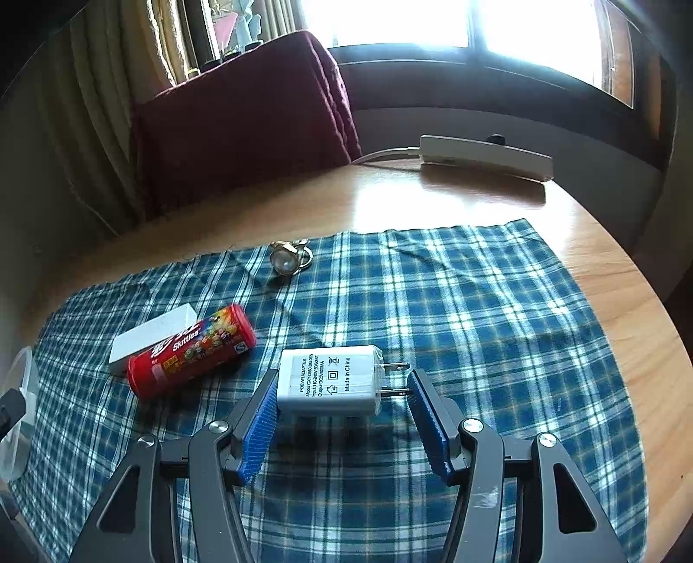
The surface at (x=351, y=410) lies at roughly 4.0 inches from the camera.
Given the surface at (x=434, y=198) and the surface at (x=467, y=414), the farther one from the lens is the surface at (x=434, y=198).
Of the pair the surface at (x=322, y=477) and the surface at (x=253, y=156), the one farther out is the surface at (x=253, y=156).
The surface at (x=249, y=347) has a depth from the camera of 6.0 inches.
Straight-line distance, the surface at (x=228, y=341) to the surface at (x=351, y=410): 3.2 inches.
